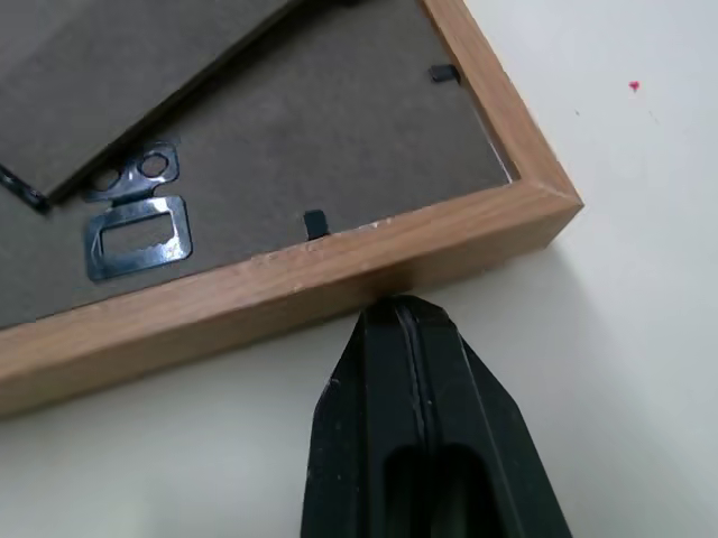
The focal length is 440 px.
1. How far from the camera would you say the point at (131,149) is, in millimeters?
around 99mm
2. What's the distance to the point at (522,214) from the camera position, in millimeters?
around 82mm
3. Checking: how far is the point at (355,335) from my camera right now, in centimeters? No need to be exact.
around 8cm
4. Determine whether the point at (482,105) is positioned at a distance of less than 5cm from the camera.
no
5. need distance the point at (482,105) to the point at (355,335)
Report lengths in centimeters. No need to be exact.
around 6cm
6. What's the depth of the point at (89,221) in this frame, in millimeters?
around 92mm
